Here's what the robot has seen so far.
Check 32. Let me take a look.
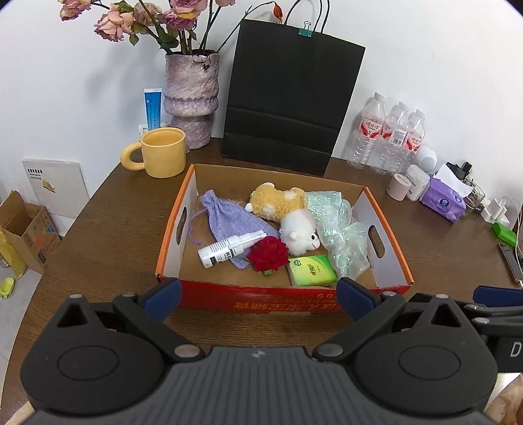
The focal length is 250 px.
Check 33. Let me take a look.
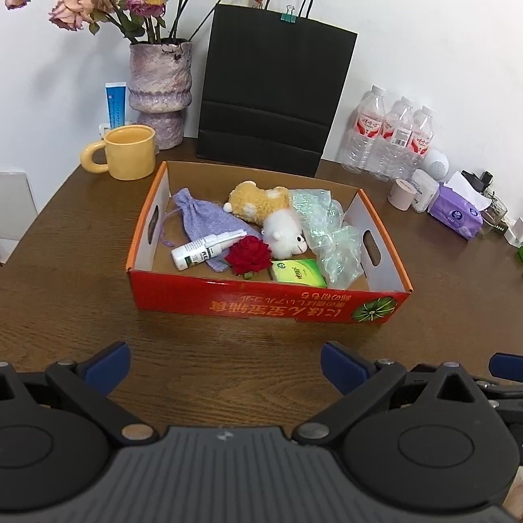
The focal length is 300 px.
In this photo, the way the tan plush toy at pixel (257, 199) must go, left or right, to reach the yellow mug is left.
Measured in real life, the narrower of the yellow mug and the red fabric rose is the red fabric rose.
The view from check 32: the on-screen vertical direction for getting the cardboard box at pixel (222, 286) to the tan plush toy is up
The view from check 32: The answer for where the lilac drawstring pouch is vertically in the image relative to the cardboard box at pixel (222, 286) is up.
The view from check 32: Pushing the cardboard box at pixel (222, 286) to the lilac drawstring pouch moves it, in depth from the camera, farther
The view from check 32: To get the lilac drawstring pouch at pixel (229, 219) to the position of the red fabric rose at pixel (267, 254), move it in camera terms 6.0 cm right, 5.0 cm down and 5.1 cm back.
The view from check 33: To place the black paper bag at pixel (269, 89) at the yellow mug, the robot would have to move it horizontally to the left in the image.
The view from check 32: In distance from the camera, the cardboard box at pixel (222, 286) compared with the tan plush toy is closer.
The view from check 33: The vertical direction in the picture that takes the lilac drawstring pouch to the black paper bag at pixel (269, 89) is up.
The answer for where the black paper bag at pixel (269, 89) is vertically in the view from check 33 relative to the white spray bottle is up.
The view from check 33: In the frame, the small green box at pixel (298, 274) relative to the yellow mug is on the right.
